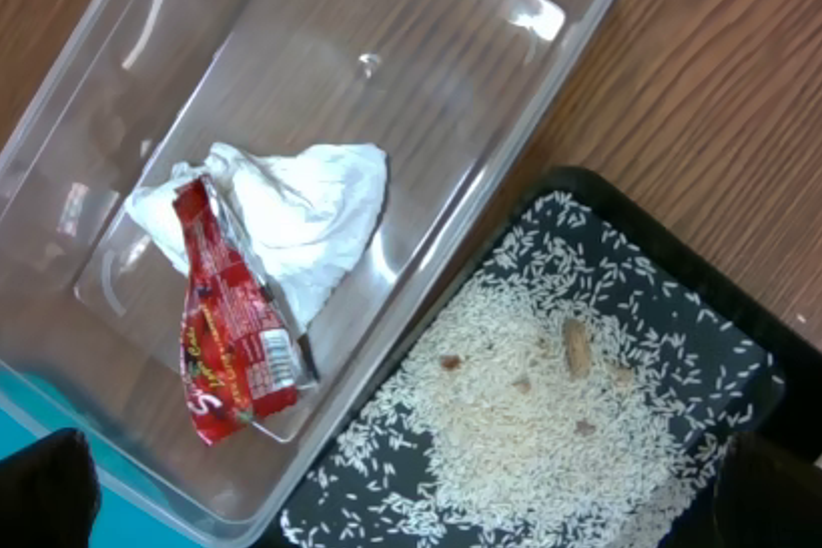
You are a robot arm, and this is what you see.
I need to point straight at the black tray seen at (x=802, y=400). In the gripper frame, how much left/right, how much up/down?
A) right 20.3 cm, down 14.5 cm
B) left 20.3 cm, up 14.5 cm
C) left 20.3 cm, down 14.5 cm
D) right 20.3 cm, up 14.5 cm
A

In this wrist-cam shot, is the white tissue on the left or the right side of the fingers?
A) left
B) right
A

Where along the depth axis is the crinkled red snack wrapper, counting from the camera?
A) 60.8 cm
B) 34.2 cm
B

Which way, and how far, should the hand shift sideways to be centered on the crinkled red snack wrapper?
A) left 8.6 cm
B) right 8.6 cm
A

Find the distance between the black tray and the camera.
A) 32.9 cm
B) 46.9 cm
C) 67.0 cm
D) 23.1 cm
A

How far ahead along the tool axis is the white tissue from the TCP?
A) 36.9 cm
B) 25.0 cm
B

